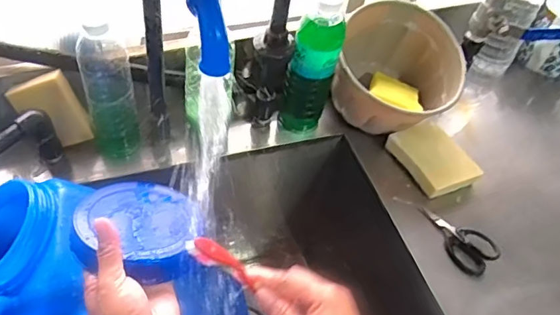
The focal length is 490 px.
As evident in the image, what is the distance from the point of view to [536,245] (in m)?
0.639

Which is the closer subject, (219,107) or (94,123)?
(219,107)

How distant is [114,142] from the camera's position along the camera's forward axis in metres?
0.642

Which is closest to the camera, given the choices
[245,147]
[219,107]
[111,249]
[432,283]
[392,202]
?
[219,107]

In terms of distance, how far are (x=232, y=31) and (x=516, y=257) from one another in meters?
0.429

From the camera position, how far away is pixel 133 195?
18.17 inches

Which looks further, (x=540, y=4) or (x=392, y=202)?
(x=540, y=4)

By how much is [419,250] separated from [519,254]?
11.5cm

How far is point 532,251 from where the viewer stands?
0.636 meters

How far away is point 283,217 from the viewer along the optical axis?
0.990 m

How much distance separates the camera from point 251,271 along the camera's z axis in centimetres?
42.8

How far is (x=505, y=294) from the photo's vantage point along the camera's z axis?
60.6 centimetres

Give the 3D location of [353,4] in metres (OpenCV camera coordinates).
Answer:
(0.110, -0.240, 0.789)

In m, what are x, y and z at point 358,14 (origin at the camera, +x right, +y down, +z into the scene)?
(0.106, -0.200, 0.704)

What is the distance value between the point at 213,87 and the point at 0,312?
1.037 ft

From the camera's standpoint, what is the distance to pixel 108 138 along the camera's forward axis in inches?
24.90

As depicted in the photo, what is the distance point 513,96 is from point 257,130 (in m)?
0.486

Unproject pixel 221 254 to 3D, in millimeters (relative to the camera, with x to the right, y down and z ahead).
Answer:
(-49, 78, 391)

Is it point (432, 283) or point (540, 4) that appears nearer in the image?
point (432, 283)

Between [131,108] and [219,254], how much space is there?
0.297 metres

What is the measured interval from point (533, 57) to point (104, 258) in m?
0.719

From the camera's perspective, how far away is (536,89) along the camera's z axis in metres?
0.923

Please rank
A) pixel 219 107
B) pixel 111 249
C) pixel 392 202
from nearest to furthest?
pixel 219 107
pixel 111 249
pixel 392 202
